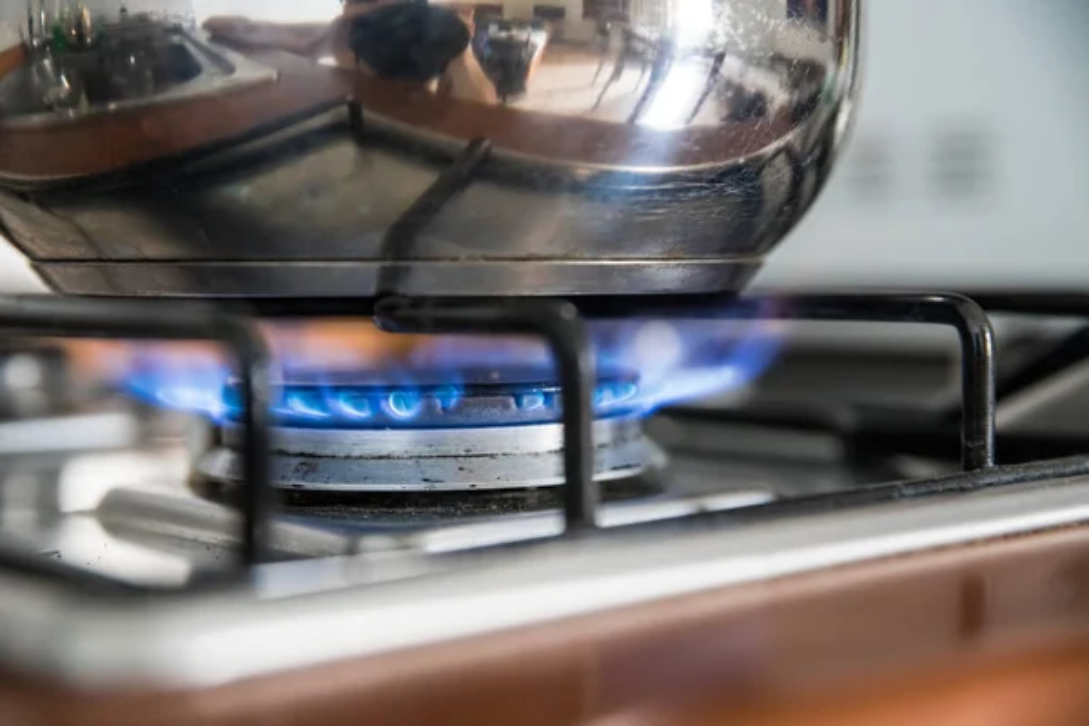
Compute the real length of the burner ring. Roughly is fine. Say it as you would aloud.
eighty-eight millimetres
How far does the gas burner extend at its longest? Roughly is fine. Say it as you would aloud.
eighty-five millimetres
